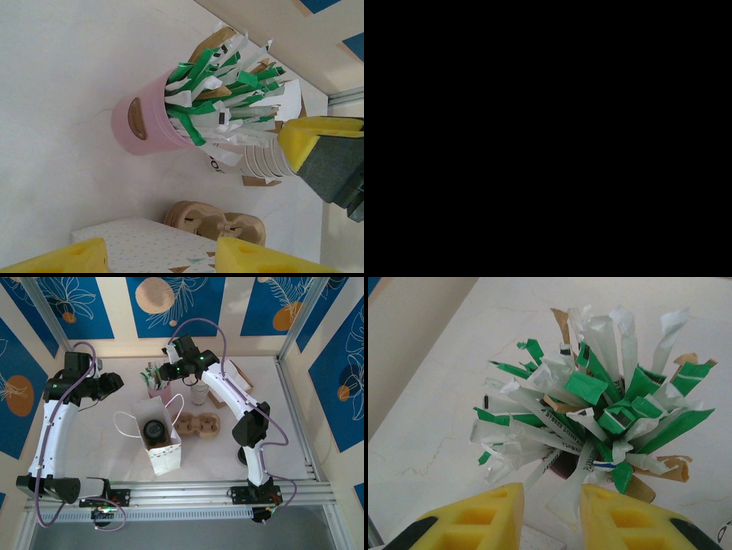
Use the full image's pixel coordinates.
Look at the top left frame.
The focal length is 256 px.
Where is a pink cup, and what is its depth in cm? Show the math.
Position in the image: (137, 124)
Endpoints: (139, 90), (157, 152)
Apparent size = √((157 − 139)² + (152 − 90)²) = 65 px
True size ≈ 9.0 cm
Depth = focal length × true size ÷ apparent size = 256 × 9.0 ÷ 65 = 35.4 cm
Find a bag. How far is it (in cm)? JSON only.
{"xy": [157, 259], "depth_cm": 22.6}
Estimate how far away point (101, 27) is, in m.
0.42
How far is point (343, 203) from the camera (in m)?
0.20
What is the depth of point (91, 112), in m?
0.40
